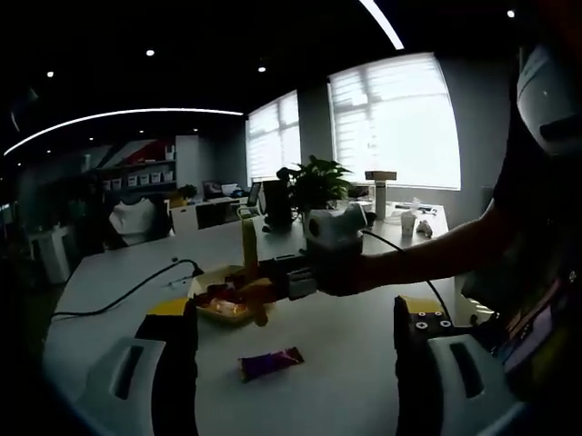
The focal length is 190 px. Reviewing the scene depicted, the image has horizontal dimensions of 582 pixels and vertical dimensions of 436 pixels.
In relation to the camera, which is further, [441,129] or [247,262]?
[441,129]

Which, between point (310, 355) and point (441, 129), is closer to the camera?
point (310, 355)

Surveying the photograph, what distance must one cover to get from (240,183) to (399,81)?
3.815m

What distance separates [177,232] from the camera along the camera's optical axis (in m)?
2.350

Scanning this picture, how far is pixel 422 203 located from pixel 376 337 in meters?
2.172

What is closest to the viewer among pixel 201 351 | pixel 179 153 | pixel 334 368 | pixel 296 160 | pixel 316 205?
pixel 334 368

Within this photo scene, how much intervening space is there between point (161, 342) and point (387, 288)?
47.7 cm

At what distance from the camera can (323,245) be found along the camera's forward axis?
0.809ft

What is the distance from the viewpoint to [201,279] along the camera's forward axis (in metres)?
0.410

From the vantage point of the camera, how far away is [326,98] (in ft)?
7.921

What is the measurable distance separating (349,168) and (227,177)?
3338mm

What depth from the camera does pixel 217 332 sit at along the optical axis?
0.880 feet

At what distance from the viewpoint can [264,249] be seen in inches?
27.32

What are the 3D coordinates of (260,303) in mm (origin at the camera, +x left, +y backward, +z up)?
(43, -210, -105)

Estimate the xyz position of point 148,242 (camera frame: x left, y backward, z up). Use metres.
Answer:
(0.765, -0.768, -0.139)

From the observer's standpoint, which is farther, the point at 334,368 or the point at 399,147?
the point at 399,147

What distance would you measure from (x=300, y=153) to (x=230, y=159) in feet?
7.551

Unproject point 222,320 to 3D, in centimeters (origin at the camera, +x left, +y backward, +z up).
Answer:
(13.9, -30.3, -19.6)

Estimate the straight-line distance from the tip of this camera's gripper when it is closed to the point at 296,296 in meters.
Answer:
0.105

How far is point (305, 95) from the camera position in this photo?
2.660 meters

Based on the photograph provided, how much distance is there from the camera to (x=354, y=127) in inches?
90.54

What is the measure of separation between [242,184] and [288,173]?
11.726 ft

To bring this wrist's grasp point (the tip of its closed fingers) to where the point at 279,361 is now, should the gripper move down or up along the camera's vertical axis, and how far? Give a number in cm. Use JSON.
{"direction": "down", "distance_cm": 14.6}

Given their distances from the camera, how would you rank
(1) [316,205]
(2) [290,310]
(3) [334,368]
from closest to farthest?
(3) [334,368], (2) [290,310], (1) [316,205]

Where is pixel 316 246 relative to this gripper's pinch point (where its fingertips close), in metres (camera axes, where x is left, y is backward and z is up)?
(-0.030, -0.139, 0.008)

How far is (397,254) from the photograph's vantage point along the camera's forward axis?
250 mm

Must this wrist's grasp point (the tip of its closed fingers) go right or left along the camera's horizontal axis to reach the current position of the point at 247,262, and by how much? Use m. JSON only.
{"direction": "left", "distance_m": 0.056}
